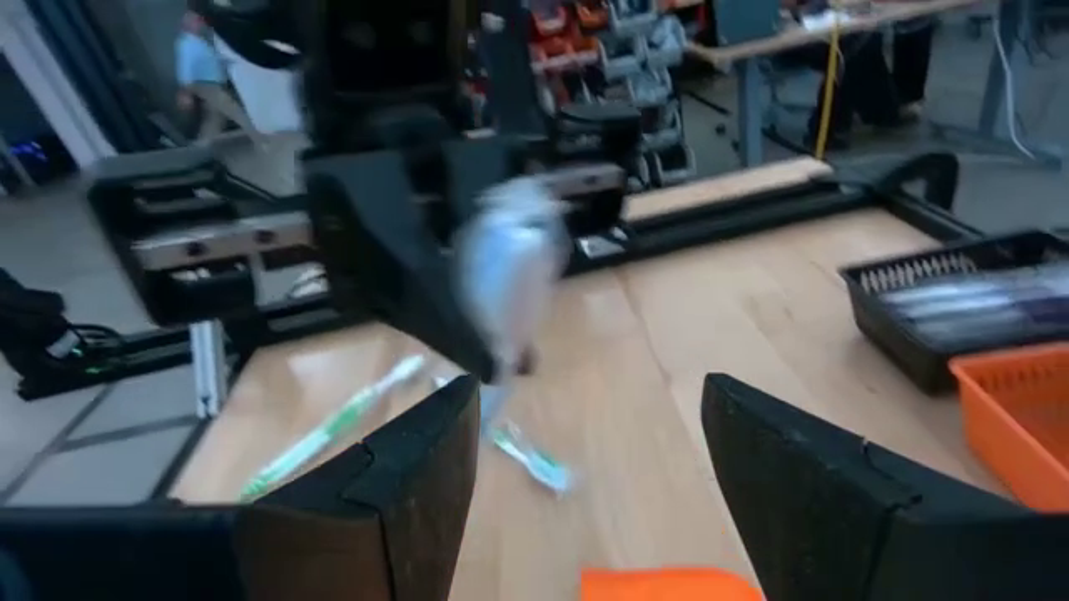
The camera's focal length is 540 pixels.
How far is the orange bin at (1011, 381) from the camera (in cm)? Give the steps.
Real span ≈ 7.6 cm
Edges: (1009, 351), (1009, 488)
Span in the image = 488 − 351 = 137 px
Depth = focal length × real span / span in the image = 540 × 7.6 / 137 = 30.0 cm
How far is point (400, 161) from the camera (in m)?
0.17
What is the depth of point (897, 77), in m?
2.94
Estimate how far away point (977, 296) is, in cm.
36.4
